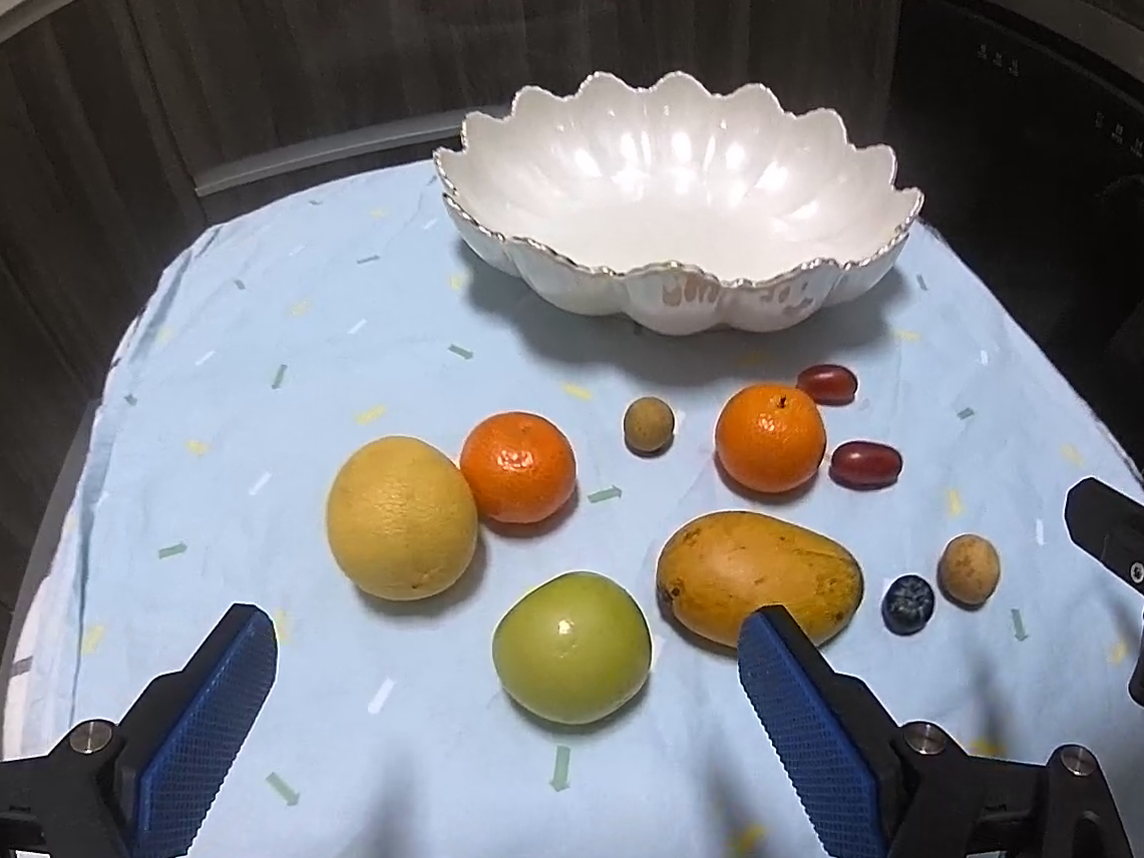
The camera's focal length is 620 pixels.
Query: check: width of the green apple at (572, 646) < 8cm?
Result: yes
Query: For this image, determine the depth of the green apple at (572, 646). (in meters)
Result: 0.166m
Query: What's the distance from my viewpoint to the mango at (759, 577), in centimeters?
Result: 18.0cm
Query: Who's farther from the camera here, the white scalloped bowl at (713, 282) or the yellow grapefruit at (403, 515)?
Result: the white scalloped bowl
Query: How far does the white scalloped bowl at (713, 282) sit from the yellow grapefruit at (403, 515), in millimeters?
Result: 150mm
